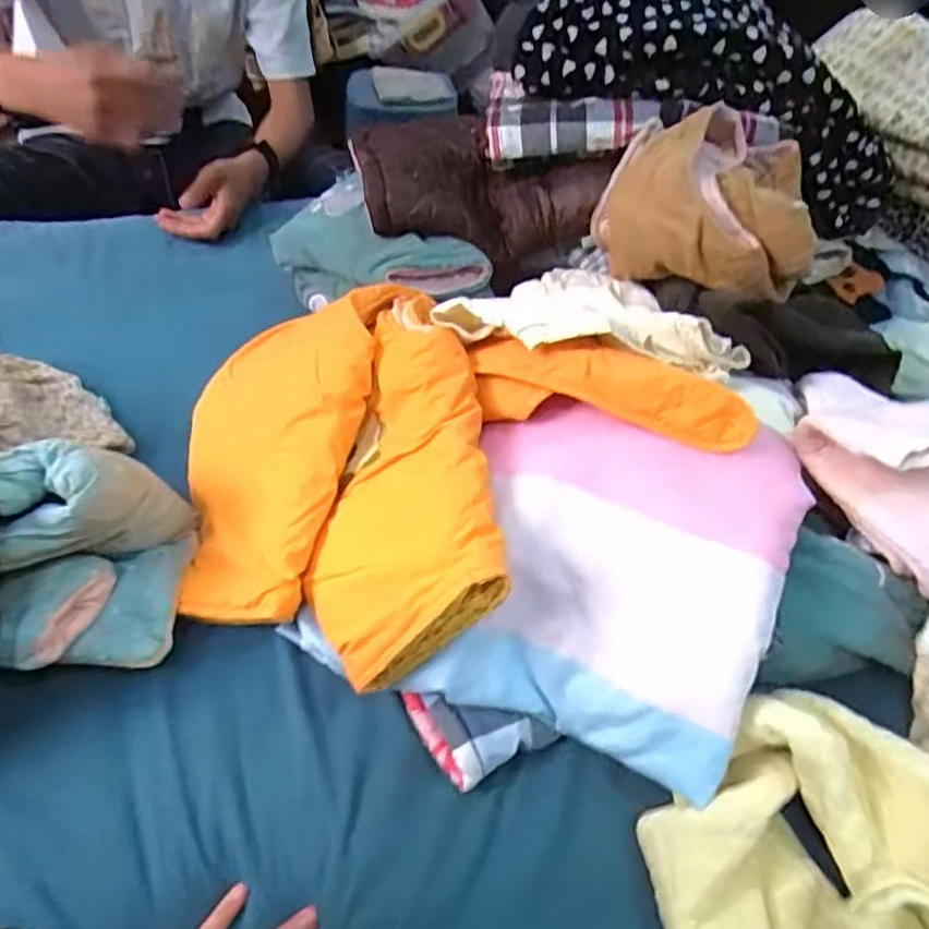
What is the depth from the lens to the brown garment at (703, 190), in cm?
64.5
